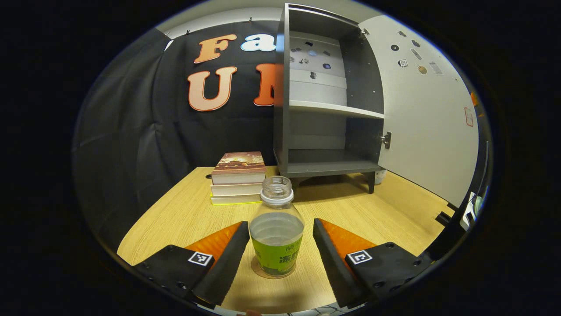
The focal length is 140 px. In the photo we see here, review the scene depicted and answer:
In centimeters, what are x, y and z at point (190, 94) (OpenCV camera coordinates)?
(-53.3, -44.4, 63.0)

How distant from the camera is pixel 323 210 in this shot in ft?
1.306

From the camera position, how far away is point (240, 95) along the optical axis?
668 mm

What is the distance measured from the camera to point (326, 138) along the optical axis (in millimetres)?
636

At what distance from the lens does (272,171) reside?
0.704m

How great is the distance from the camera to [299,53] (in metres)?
0.518

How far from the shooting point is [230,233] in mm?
112

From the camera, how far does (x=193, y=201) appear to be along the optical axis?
402 mm

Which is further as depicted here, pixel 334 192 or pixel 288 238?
pixel 334 192

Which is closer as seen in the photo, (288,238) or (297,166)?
(288,238)

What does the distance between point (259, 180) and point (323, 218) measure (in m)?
0.233

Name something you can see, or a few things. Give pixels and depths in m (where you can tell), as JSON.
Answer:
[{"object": "dark grey cabinet", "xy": [326, 169], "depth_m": 0.392}, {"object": "black cloth booth wall", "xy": [131, 131]}, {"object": "green label", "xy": [277, 255], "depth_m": 0.125}, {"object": "pale shelf", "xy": [335, 109], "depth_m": 0.358}, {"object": "thin round translucent coaster", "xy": [258, 270]}]

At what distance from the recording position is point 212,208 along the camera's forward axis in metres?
0.384

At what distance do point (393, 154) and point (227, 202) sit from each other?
1.871 ft

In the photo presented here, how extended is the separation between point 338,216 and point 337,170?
15.5 cm

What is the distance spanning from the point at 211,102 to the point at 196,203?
60.8cm

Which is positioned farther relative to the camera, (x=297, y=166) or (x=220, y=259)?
(x=297, y=166)

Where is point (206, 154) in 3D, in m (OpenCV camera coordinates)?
(-0.439, -0.032, 0.762)
